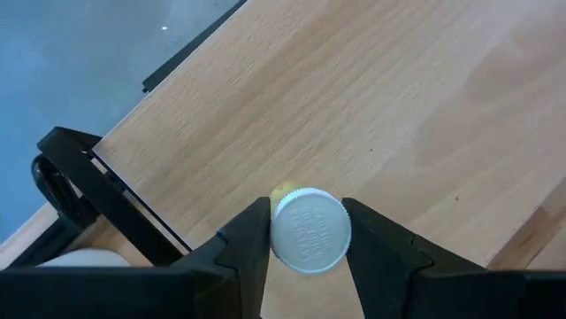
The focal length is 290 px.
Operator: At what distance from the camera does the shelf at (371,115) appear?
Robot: Approximately 15.7 centimeters.
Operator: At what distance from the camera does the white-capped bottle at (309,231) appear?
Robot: Approximately 8.9 centimeters.
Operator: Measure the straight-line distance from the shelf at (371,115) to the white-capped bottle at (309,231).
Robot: 9.2 centimeters or so.
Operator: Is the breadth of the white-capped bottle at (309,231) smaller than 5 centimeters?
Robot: yes
